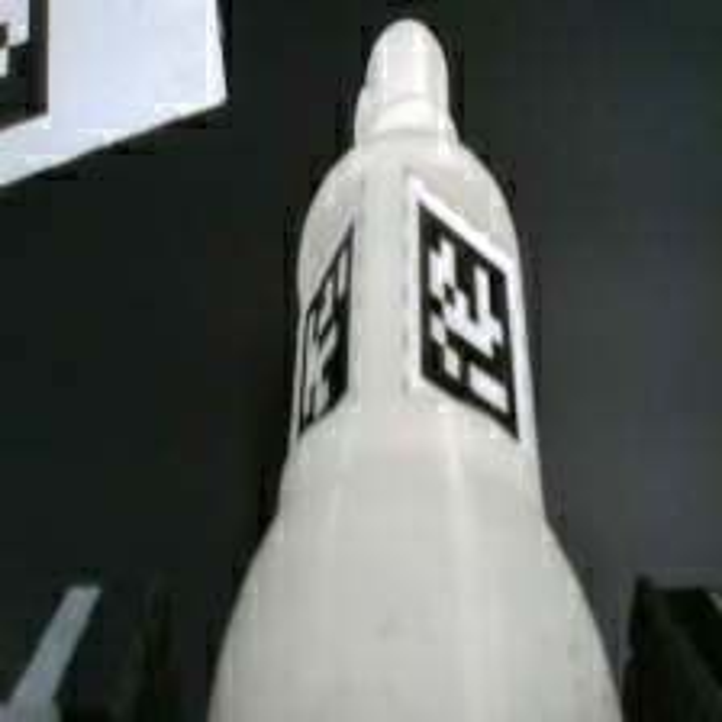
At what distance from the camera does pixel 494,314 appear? 8.8 cm
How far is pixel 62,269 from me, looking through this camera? 13.5 cm
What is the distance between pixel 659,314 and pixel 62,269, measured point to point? 15.6 cm
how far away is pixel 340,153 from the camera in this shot 14.4 cm
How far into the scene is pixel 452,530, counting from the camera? 6.1 cm
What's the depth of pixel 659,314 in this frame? 13.1 cm
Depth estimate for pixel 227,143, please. 14.5 cm
